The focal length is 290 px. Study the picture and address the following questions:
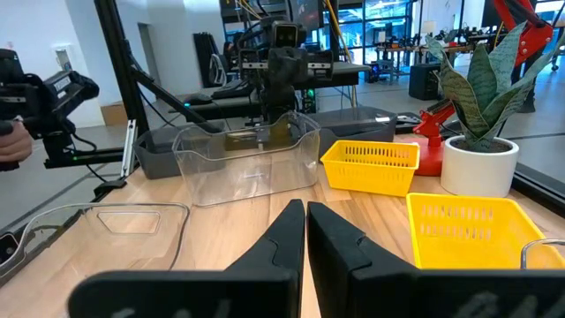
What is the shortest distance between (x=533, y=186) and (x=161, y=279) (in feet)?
1.847

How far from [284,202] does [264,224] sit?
6.9cm

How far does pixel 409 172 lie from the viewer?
0.432m

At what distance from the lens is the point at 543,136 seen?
256.7cm

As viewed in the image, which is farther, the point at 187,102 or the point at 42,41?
the point at 42,41

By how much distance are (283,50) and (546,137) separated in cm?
310.4

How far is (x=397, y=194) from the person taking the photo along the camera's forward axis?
46.2 cm

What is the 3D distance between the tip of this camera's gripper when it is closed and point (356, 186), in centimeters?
39.4

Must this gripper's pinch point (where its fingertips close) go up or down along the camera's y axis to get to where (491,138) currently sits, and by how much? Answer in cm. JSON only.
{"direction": "up", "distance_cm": 5.3}

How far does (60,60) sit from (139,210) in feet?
14.820

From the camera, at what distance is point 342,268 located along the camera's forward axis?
64 millimetres

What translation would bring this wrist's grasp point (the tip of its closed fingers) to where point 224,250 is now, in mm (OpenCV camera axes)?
(-89, 103, 276)

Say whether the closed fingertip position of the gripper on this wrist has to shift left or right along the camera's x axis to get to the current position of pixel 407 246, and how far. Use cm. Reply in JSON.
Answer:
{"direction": "right", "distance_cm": 14.7}

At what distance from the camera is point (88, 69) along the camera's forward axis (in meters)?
3.944

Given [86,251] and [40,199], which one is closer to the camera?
[86,251]

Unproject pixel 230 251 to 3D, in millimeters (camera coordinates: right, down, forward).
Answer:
(-69, 121, 382)

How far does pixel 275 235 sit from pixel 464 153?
44.5 cm

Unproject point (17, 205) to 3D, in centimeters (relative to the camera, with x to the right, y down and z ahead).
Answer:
(-211.6, 35.7, 225.8)

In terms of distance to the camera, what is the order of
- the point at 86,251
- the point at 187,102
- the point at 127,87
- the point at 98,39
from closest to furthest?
the point at 86,251 → the point at 127,87 → the point at 187,102 → the point at 98,39

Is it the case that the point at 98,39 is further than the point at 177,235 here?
Yes

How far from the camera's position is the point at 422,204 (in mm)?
351

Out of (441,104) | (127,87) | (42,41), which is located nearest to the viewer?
(441,104)

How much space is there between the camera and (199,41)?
13.939ft

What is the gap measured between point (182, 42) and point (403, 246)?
188.74 inches

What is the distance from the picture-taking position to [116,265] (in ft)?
1.231

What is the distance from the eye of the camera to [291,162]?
49.9cm

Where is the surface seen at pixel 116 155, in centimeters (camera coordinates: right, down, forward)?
(-44.4, -1.2, 76.1)
